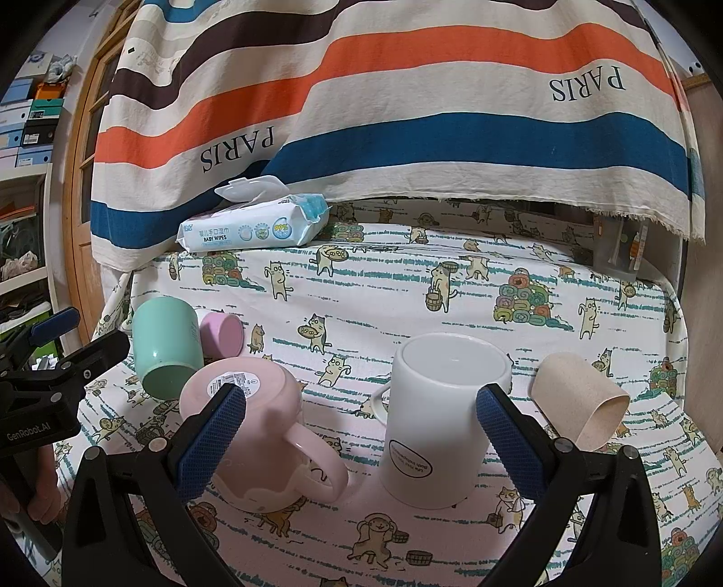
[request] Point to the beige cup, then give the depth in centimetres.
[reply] [580, 401], 18 cm
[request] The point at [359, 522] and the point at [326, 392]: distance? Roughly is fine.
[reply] I'd say 17 cm.
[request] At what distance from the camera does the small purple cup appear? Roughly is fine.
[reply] Roughly 33 cm from the viewpoint.
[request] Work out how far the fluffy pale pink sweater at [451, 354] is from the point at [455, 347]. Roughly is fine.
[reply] I can't answer that: there isn't a fluffy pale pink sweater in the photo.
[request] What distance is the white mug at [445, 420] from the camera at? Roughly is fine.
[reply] Its depth is about 14 cm.
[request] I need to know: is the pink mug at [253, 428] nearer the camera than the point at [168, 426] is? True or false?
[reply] true
